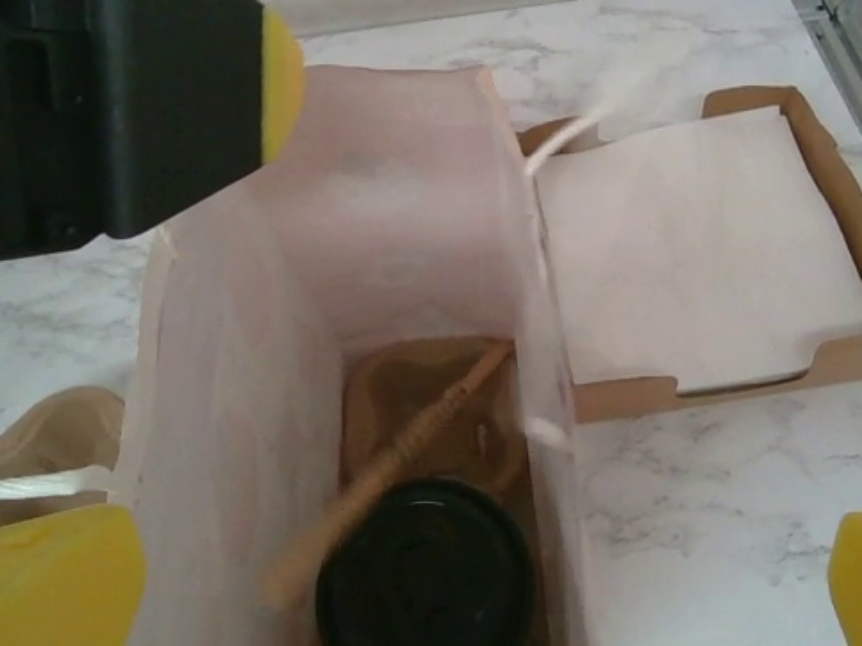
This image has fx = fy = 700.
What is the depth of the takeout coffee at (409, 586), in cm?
27.6
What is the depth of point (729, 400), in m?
0.44
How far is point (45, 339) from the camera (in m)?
0.52
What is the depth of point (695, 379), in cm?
42.4
